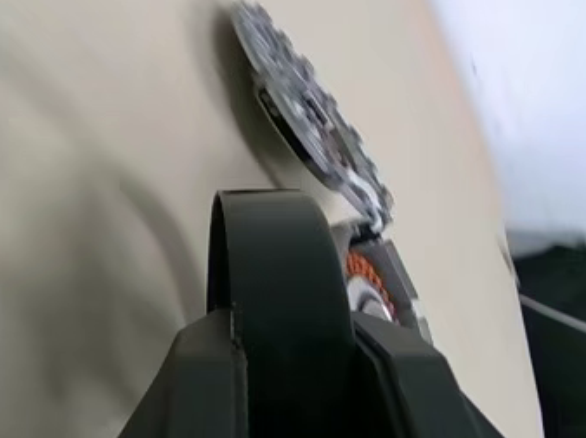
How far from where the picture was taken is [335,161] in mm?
232

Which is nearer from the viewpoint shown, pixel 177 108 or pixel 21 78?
pixel 21 78

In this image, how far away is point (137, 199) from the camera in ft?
0.490

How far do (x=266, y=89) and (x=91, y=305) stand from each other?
0.353 feet

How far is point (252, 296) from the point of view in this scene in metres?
0.082

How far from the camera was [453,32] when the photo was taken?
779mm

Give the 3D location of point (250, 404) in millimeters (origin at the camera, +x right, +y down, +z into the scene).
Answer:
(-5, 20, 74)

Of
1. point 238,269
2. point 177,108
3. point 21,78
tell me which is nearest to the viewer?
point 238,269

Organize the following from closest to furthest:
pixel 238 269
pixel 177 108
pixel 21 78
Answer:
pixel 238 269 → pixel 21 78 → pixel 177 108

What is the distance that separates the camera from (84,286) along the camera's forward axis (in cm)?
12.4

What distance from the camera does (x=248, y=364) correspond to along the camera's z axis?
7.5 centimetres

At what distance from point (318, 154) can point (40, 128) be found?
0.110 meters

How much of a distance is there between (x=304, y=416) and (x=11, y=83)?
0.086 meters

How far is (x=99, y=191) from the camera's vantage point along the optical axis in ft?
0.452

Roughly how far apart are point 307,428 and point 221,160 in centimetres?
13.5

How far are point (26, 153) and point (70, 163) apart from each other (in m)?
0.011

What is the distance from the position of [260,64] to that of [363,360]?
0.153m

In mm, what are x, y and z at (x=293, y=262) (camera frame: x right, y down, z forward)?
(0, 6, 88)

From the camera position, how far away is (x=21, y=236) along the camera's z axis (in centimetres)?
11.4

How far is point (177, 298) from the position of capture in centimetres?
15.1

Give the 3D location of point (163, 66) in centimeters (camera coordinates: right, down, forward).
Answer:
(-3.5, -4.1, 18.5)

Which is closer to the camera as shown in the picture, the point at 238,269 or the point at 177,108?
the point at 238,269
